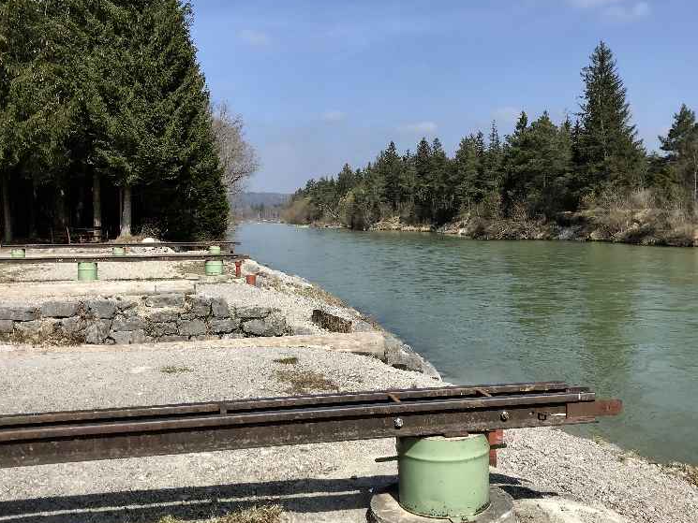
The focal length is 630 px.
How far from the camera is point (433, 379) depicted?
31.7ft

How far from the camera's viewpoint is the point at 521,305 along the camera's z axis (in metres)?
20.0

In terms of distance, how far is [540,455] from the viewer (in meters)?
5.88

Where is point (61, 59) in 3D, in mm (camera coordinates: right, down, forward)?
(-12171, -8589, 26927)

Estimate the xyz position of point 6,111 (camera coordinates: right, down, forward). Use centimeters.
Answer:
(-1209, -531, 2259)

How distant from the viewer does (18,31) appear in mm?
23299

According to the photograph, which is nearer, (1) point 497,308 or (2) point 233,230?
(1) point 497,308

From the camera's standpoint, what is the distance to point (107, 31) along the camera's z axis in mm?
26822

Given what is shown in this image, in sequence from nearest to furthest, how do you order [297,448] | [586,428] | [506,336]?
[297,448]
[586,428]
[506,336]

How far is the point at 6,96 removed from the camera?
904 inches

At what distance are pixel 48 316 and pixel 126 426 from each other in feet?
27.7

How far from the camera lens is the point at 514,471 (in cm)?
533

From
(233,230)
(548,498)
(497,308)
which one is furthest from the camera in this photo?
(233,230)

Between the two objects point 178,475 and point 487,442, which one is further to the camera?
point 178,475

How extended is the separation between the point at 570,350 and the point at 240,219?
5165 centimetres

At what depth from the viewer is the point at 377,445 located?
5640 mm

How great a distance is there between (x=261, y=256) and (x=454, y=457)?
4128 cm

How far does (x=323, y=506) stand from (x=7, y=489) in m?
2.26

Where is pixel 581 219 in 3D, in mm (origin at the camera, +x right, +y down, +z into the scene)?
(23177, -4209, 61889)

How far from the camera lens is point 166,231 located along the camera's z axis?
31458mm

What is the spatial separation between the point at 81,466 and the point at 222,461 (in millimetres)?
1084

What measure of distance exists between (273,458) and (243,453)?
0.96ft

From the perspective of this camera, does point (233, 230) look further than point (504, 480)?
Yes
